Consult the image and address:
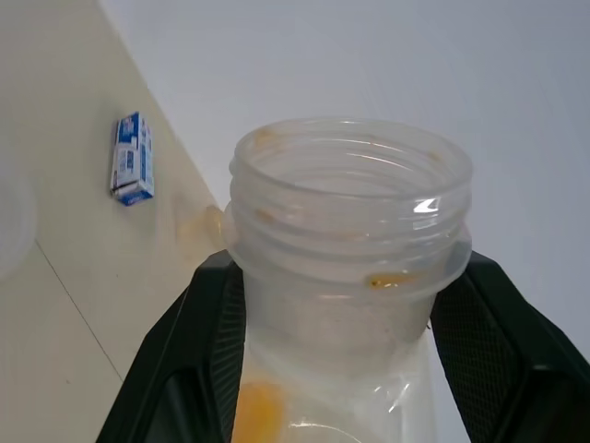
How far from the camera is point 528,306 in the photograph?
0.212 feet

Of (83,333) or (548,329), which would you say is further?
(83,333)

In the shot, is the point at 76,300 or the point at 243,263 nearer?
the point at 243,263

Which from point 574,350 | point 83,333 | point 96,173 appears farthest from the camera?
point 96,173

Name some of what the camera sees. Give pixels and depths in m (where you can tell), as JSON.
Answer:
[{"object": "flask", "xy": [346, 240]}, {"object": "blue box", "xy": [133, 160], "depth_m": 0.437}]

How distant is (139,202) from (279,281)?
43.5cm

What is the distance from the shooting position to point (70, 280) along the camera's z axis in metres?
0.298

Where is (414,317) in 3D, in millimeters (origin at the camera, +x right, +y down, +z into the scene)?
(26, 21, 77)

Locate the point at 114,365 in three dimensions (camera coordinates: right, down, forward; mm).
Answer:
(-145, 120, 298)

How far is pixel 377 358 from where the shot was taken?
0.286 feet

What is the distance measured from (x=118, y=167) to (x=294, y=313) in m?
0.418

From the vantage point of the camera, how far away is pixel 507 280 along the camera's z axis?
0.232 ft

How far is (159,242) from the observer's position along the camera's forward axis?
0.461m

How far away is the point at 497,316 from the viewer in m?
0.063

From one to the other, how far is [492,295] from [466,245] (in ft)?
0.048

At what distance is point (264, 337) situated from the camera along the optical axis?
0.085 m

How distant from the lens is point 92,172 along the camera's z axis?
0.404 m

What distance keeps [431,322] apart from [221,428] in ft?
0.175
